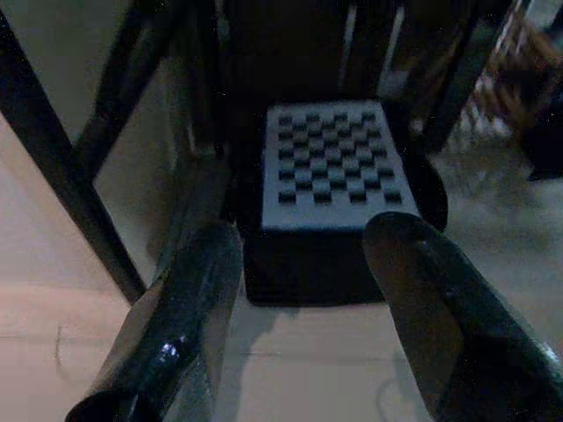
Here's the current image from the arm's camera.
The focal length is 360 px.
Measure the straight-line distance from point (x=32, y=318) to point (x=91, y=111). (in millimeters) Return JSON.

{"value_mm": 580}

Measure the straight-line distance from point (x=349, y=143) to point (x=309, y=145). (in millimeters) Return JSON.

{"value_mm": 87}

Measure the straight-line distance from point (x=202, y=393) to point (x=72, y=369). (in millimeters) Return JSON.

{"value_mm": 788}

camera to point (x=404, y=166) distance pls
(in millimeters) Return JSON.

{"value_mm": 717}

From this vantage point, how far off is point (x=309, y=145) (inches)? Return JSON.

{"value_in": 30.1}

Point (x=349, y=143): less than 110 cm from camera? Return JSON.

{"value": true}

